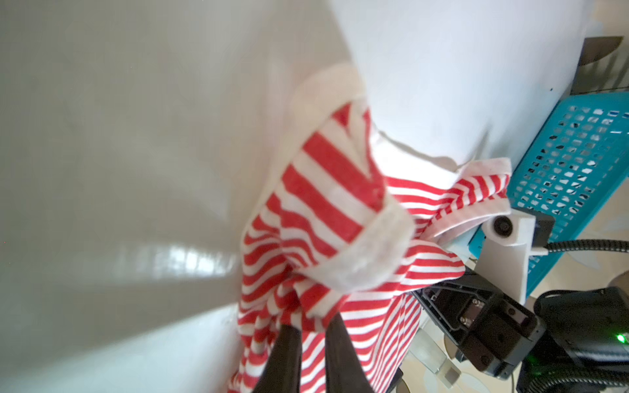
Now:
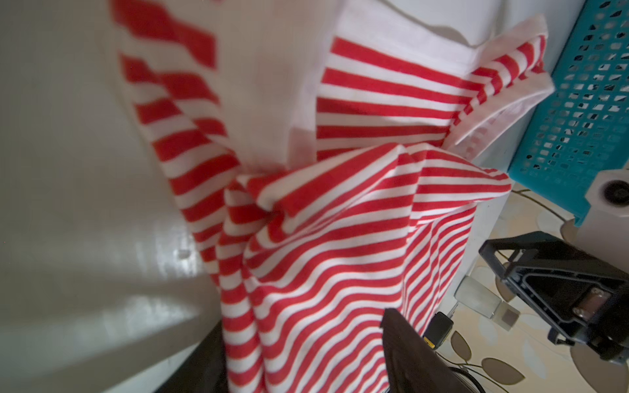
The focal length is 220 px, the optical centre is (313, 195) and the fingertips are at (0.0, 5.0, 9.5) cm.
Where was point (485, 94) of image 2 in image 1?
[462, 203]
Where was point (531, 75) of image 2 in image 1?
[497, 198]
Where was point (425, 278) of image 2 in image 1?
[392, 340]
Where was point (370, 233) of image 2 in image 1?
[363, 311]
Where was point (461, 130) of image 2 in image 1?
[440, 225]
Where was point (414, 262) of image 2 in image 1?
[387, 327]
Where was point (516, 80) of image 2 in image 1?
[486, 198]
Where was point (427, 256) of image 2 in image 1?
[396, 321]
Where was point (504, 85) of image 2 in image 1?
[476, 200]
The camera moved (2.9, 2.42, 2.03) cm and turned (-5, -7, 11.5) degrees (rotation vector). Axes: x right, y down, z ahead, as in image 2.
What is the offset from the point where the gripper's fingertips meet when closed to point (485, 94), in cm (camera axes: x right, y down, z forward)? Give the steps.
In image 1: (462, 203)
Lens distortion: small, but non-square pixels can throw off triangulation
Estimated depth ~ 13.7 cm
Right of the camera ~ 10.7 cm
Down from the camera ~ -5.9 cm
Offset = (right, down, depth) - fingertips = (10.7, -5.9, 13.7) - (0.0, 5.0, 9.5) = (10.7, -10.9, 4.2) cm
Between the fingers? no
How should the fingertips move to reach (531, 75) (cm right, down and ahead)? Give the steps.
In image 1: (497, 198)
Lens distortion: small, but non-square pixels can throw off triangulation
Estimated depth ~ 13.3 cm
Right of the camera ~ 13.3 cm
Down from the camera ~ -6.8 cm
Offset = (right, down, depth) - fingertips = (13.3, -6.8, 13.3) - (0.0, 5.0, 9.5) = (13.3, -11.8, 3.8) cm
Between the fingers? no
